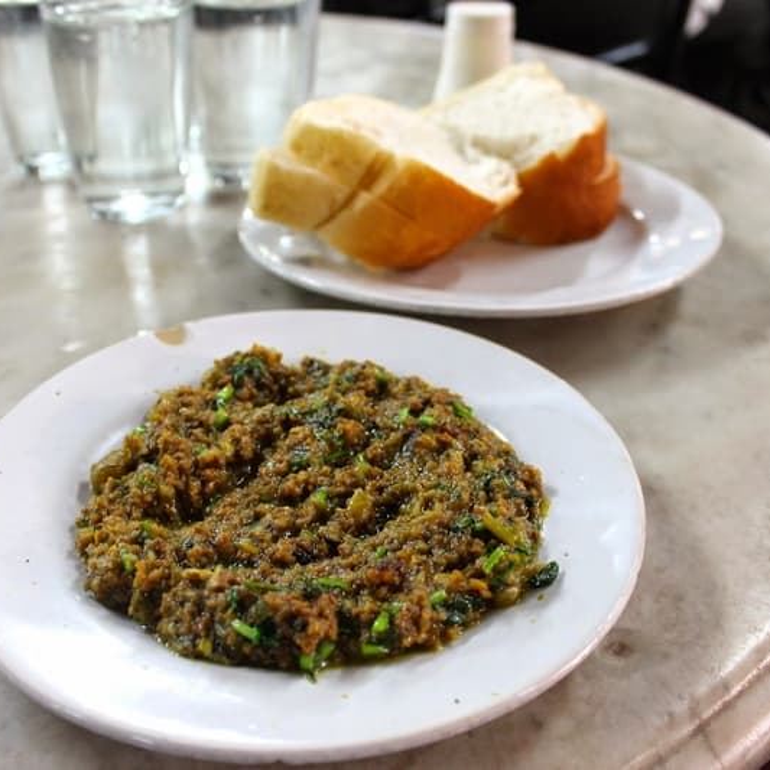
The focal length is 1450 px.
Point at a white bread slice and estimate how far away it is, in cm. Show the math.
Position in the image: (393, 179)
Endpoints: (286, 133), (489, 220)
Size in the image = √((489 − 286)² + (220 − 133)²) = 221 px
Real size ≈ 8.7 cm
Depth = focal length × real size / size in the image = 1450 × 8.7 / 221 = 57.1 cm
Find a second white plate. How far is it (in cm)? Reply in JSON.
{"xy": [267, 704], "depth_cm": 36.1}
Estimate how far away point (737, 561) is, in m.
0.43
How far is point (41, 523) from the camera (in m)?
0.41
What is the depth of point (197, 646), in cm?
37.8
